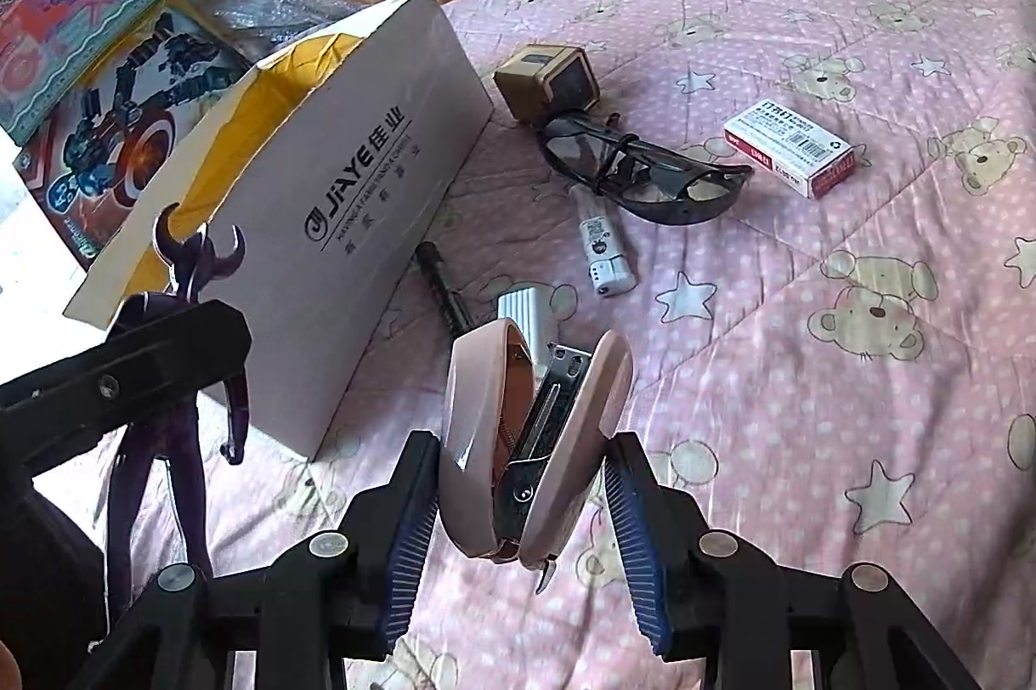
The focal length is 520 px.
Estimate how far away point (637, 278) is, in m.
0.254
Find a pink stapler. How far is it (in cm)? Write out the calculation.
Location: (523, 445)
Edges: (442, 441), (600, 465)
Apparent size = √((600 − 442)² + (465 − 441)²) = 160 px
True size ≈ 3.4 cm
Depth = focal length × true size / apparent size = 520 × 3.4 / 160 = 11.1 cm
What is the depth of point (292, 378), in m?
0.249
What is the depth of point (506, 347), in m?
0.117
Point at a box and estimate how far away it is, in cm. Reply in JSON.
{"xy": [812, 157], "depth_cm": 23.2}
